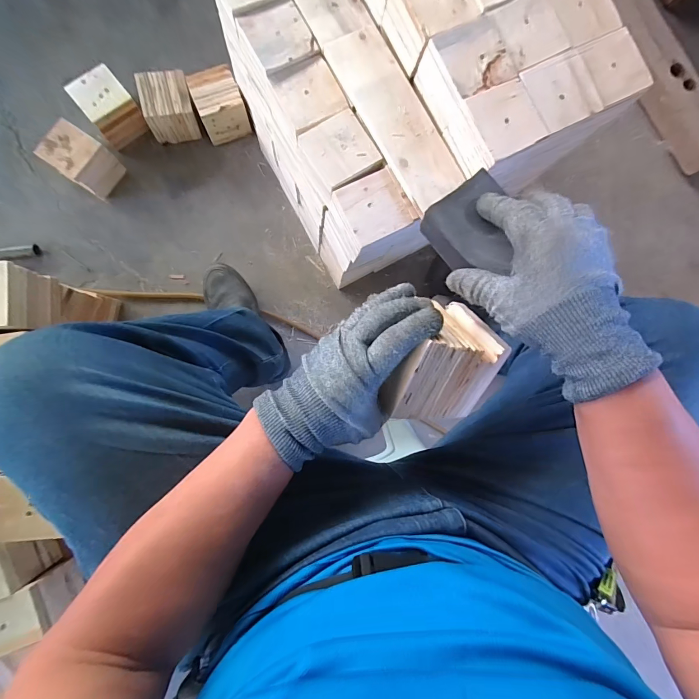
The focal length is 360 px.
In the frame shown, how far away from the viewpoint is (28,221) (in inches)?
30.89

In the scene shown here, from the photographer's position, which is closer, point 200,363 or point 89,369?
point 89,369

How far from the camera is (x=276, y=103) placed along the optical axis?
54.3 cm

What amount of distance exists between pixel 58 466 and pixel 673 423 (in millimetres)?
481

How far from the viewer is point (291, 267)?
813 mm

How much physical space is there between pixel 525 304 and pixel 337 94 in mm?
459

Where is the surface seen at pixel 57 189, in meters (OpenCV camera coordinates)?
(-0.641, -0.351, 0.791)

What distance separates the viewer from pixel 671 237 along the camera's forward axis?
0.905 metres

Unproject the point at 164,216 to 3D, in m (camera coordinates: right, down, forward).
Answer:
(-0.410, -0.293, 0.798)

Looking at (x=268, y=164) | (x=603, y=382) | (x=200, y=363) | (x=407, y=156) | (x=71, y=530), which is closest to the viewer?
(x=603, y=382)

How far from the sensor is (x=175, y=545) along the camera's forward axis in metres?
0.264

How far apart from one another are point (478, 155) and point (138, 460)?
536 millimetres

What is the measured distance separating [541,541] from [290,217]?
746 mm

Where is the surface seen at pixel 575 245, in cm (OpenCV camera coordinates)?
(16.3, -7.5, 26.1)

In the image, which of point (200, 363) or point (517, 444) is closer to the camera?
point (517, 444)

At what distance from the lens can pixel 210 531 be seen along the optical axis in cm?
27.4

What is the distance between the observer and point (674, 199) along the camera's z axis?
901 millimetres

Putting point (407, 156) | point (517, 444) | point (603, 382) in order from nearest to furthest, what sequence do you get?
point (603, 382)
point (517, 444)
point (407, 156)

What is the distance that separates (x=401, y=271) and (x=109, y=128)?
0.683 meters

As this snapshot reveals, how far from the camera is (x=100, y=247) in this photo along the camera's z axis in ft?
2.596

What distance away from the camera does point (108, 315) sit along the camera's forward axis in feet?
2.425

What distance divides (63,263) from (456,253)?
84.7 cm

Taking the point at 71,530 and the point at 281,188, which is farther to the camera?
the point at 281,188
